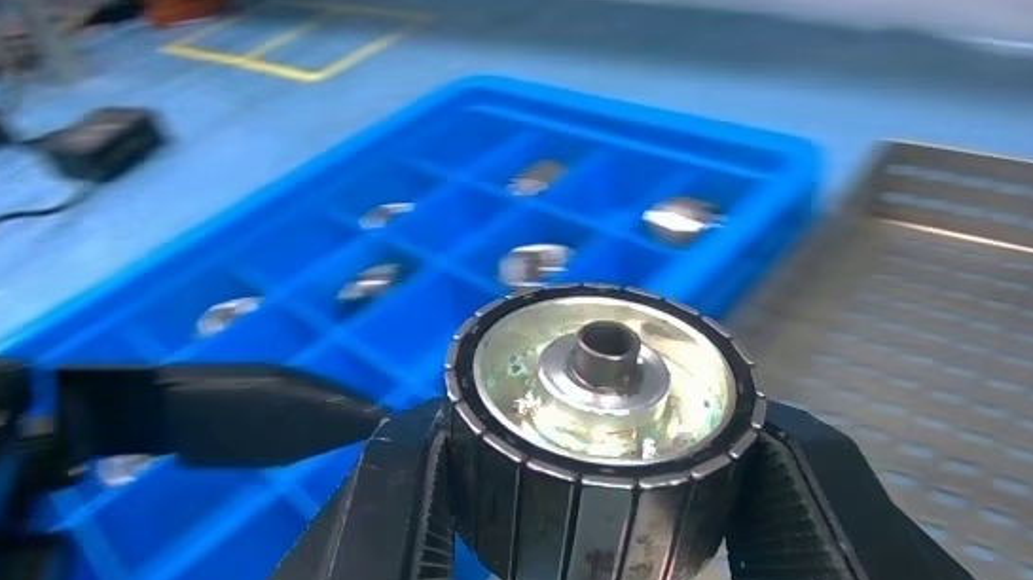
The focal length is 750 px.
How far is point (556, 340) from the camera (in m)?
0.09
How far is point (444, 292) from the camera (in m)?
0.35
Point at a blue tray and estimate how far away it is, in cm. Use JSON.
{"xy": [469, 124], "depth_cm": 46.5}
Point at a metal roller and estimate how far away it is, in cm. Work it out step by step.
Location: (592, 438)
Edges: (450, 447), (749, 447)
Apparent size = 749 − 450 = 299 px
Physical size ≈ 3.2 cm
Distance = focal length × physical size / apparent size = 750 × 3.2 / 299 = 8.0 cm
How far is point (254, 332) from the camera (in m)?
0.34
